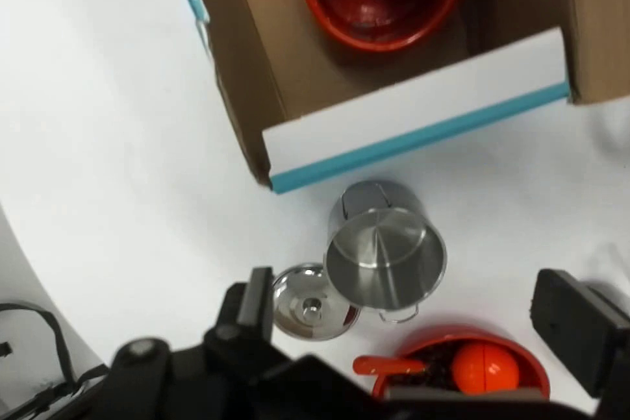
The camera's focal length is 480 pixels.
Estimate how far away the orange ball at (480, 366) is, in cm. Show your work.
True size ≈ 5.8 cm
Edges: (451, 370), (518, 362)
Size in pixels = √((518 - 451)² + (370 - 362)²) = 67 px
Distance from the camera = focal length × true size / size in pixels = 480 × 5.8 / 67 = 41.6 cm
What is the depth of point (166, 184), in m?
0.42
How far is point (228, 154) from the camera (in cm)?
40.7
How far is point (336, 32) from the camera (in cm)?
30.0
